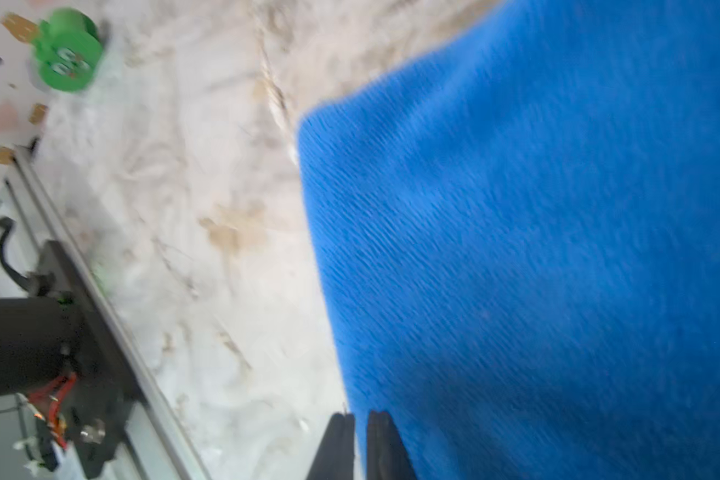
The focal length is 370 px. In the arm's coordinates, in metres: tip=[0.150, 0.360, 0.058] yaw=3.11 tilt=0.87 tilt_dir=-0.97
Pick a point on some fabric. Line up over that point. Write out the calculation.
Fabric: at (601, 200)
Where the gripper would land: (409, 407)
Offset right in the image ≈ 0.056 m
Offset up in the image ≈ 0.055 m
Image right, in the arm's axes = (cos(yaw), sin(yaw)) = (cos(3.11), sin(3.11)) = (-1.000, 0.032)
Image up, in the arm's axes = (-sin(yaw), cos(yaw)) = (-0.032, -1.000)
Move = offset right · image right + offset up · image up = 0.056 · (-1.000, 0.032) + 0.055 · (-0.032, -1.000) = (-0.058, -0.053) m
Target = tip + move = (0.150, 0.360) + (-0.058, -0.053) = (0.092, 0.307) m
Length of the move = √((-0.058)² + (-0.053)²) = 0.079 m
Lined up before moving (within 0.02 m)? 0.079 ≥ 0.02, so no
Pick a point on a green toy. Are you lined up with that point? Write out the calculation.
Green toy: at (67, 49)
Where the gripper would land: (409, 407)
Offset right in the image ≈ -0.321 m
Offset up in the image ≈ 0.230 m
Image right, in the arm's axes = (cos(yaw), sin(yaw)) = (cos(3.11), sin(3.11)) = (-1.000, 0.032)
Image up, in the arm's axes = (-sin(yaw), cos(yaw)) = (-0.032, -1.000)
Move = offset right · image right + offset up · image up = -0.321 · (-1.000, 0.032) + 0.230 · (-0.032, -1.000) = (0.314, -0.240) m
Target = tip + move = (0.150, 0.360) + (0.314, -0.240) = (0.464, 0.120) m
Length of the move = √(0.314² + (-0.240)²) = 0.395 m
Lined up (within 0.02 m)? 0.395 ≥ 0.02, so no
